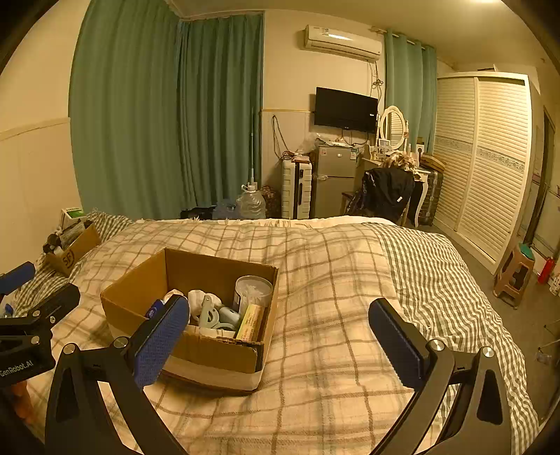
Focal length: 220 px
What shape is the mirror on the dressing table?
Oval
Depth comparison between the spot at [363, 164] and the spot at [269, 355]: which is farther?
The more distant is the spot at [363, 164].
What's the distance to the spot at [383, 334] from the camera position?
8.6 cm from the camera.
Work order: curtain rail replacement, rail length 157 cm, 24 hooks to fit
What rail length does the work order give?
157 cm
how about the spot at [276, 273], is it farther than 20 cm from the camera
yes
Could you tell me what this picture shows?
A bedroom with a large bed covered in checked and striped bedding, an open box of assorted items on top, green curtains behind it, and dark robot gripper parts in the foreground.
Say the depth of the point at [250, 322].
The camera is 26.5 cm from the point at [250, 322].
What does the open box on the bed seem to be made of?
Cardboard
